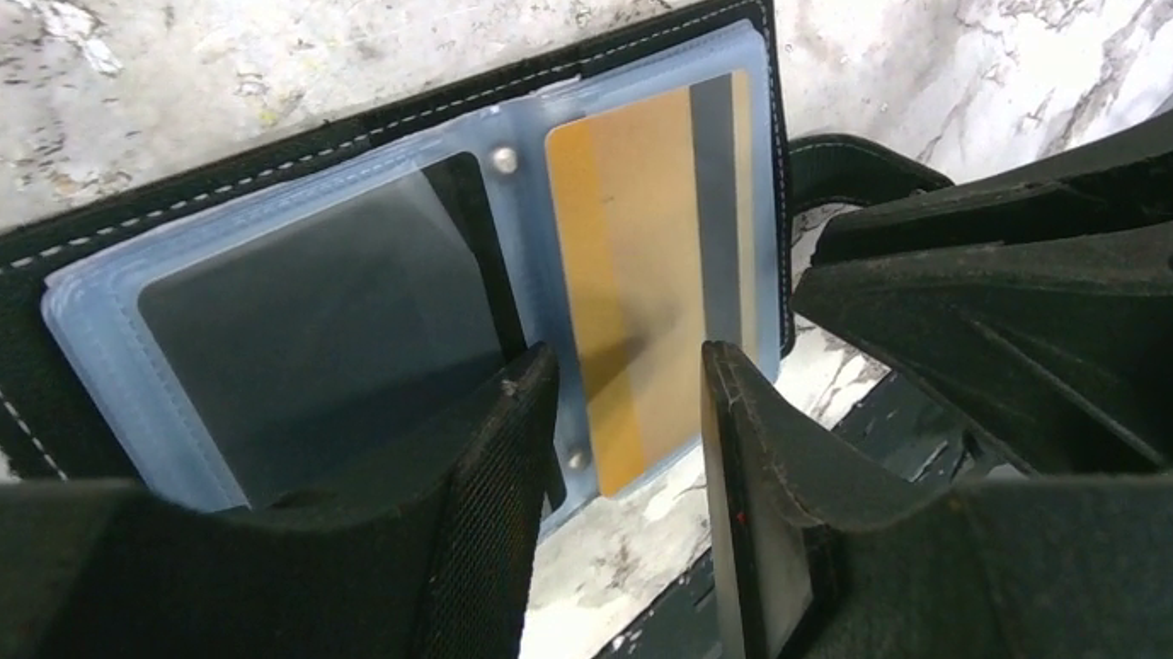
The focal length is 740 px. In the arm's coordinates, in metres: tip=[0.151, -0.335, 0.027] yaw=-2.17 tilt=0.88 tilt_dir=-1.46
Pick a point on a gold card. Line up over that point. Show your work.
Gold card: at (649, 162)
Spot straight below the gripper: (602, 343)
Error right in the picture ≈ 0.012 m
Error up in the picture ≈ 0.037 m
Picture right, in the arm's axes = (cos(yaw), sin(yaw)) = (cos(-2.17), sin(-2.17)) = (-0.564, -0.826)
Picture up, in the arm's axes = (-sin(yaw), cos(yaw)) = (0.826, -0.564)
Move = error right × picture right + error up × picture up = 0.012 × (-0.564, -0.826) + 0.037 × (0.826, -0.564) = (0.024, -0.031) m
Goal = tip + move = (0.151, -0.335) + (0.024, -0.031) = (0.175, -0.366) m
Length of the move = √(0.024² + (-0.031)²) = 0.039 m
Lined up to begin with (within 0.02 m)? 0.039 ≥ 0.02, so no
